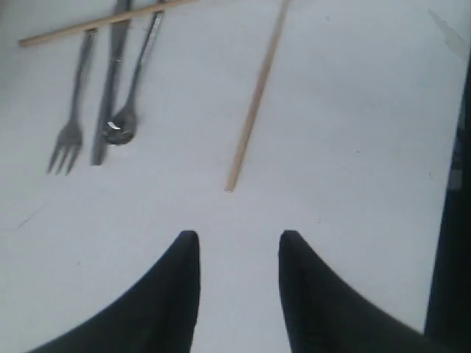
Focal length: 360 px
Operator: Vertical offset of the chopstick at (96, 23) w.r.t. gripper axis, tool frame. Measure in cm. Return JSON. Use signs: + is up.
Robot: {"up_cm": 7.1}
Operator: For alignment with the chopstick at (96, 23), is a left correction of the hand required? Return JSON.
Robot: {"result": true}
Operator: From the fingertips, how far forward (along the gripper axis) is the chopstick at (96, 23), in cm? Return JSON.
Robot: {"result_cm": 30.2}
